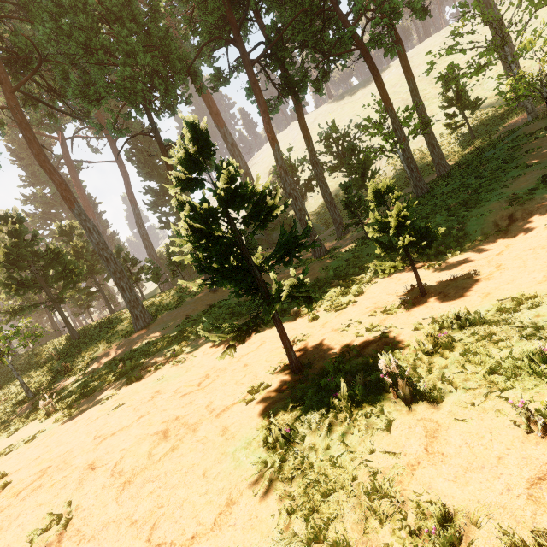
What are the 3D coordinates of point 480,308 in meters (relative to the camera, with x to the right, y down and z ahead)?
(4.51, 0.77, 5.95)

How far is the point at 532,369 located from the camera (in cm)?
382

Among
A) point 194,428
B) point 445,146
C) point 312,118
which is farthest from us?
point 312,118

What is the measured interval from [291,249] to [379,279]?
6.65 m

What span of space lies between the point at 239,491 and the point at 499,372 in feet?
13.8

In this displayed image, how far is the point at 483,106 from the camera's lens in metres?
29.8

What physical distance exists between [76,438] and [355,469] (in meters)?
7.71

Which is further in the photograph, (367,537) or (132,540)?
(132,540)

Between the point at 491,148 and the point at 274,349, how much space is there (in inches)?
803

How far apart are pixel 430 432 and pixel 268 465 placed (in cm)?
244

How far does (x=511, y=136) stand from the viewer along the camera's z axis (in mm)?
17828

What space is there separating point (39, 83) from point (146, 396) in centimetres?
2559

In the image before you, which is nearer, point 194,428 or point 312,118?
point 194,428

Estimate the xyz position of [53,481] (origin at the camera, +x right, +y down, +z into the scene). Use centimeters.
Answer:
(-460, 435, 571)

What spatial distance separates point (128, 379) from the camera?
35.0 feet

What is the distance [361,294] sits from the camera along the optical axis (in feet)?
34.9

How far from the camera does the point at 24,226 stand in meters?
21.0

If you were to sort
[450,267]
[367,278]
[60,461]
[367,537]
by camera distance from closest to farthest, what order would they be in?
[367,537] < [60,461] < [450,267] < [367,278]

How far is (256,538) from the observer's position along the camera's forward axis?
130 inches

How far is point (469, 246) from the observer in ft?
34.9

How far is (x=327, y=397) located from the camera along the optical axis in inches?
209

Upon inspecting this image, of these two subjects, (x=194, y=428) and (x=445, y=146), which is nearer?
(x=194, y=428)

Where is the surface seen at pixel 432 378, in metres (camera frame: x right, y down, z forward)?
(2.65, 1.75, 4.57)
